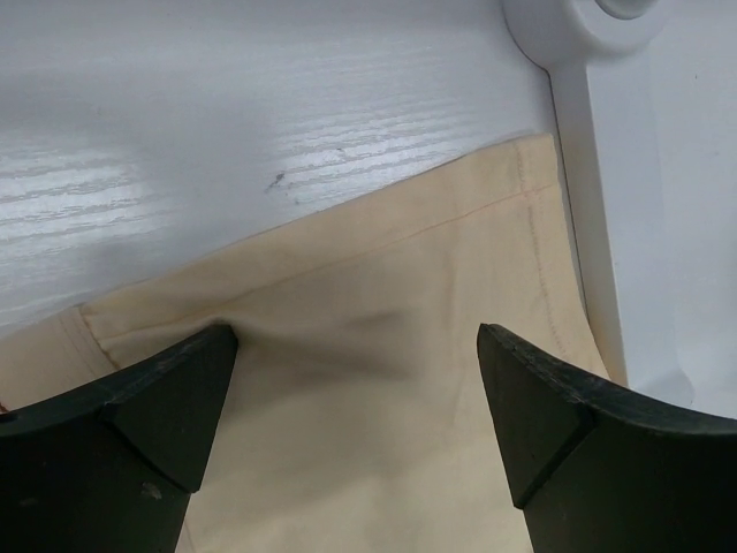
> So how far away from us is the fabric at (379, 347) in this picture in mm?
173mm
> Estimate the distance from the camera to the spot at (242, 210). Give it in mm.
147mm
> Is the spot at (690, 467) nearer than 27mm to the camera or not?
nope
